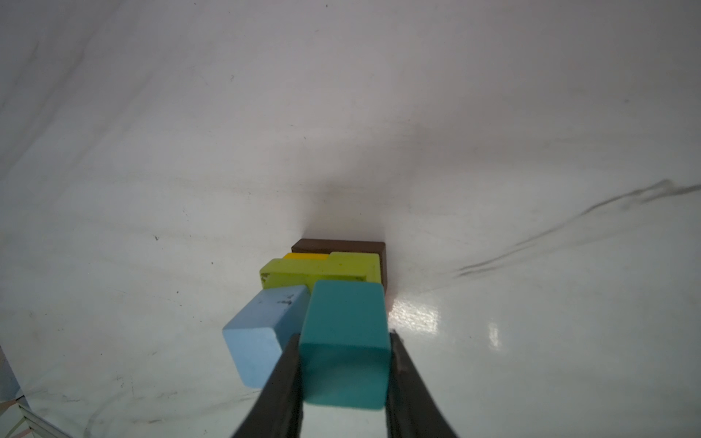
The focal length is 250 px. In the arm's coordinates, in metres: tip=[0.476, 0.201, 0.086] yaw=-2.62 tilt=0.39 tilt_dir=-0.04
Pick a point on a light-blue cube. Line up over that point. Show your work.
Light-blue cube: pixel (259, 332)
Spot straight below the gripper: (339, 347)
Error right in the picture ≈ -0.033 m
Error up in the picture ≈ 0.001 m
Picture right, in the arm's axes = (cos(yaw), sin(yaw)) = (cos(-2.62), sin(-2.62)) = (-0.867, -0.498)
Picture up, in the arm's axes = (-sin(yaw), cos(yaw)) = (0.498, -0.867)
Move = error right × picture right + error up × picture up = -0.033 × (-0.867, -0.498) + 0.001 × (0.498, -0.867) = (0.029, 0.016) m
Target = tip + move = (0.476, 0.201) + (0.029, 0.016) = (0.505, 0.217) m
Length of the move = √(0.029² + 0.016²) = 0.033 m
Lined up to begin with (within 0.02 m)? 0.033 ≥ 0.02, so no
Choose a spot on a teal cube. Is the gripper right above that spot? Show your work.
Teal cube: pixel (344, 339)
Spot straight below the gripper: (339, 347)
Error right in the picture ≈ 0.005 m
Error up in the picture ≈ 0.013 m
Picture right, in the arm's axes = (cos(yaw), sin(yaw)) = (cos(-2.62), sin(-2.62)) = (-0.867, -0.498)
Picture up, in the arm's axes = (-sin(yaw), cos(yaw)) = (0.498, -0.867)
Move = error right × picture right + error up × picture up = 0.005 × (-0.867, -0.498) + 0.013 × (0.498, -0.867) = (0.002, -0.014) m
Target = tip + move = (0.476, 0.201) + (0.002, -0.014) = (0.478, 0.187) m
Length of the move = √(0.002² + (-0.014)²) = 0.014 m
Lined up (within 0.02 m)? 0.014 < 0.02, so yes
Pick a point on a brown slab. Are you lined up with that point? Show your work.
Brown slab: pixel (307, 245)
Spot straight below the gripper: (339, 347)
Error right in the picture ≈ -0.044 m
Error up in the picture ≈ 0.008 m
Picture right, in the arm's axes = (cos(yaw), sin(yaw)) = (cos(-2.62), sin(-2.62)) = (-0.867, -0.498)
Picture up, in the arm's axes = (-sin(yaw), cos(yaw)) = (0.498, -0.867)
Move = error right × picture right + error up × picture up = -0.044 × (-0.867, -0.498) + 0.008 × (0.498, -0.867) = (0.042, 0.015) m
Target = tip + move = (0.476, 0.201) + (0.042, 0.015) = (0.518, 0.216) m
Length of the move = √(0.042² + 0.015²) = 0.045 m
Lined up (within 0.02 m)? 0.045 ≥ 0.02, so no
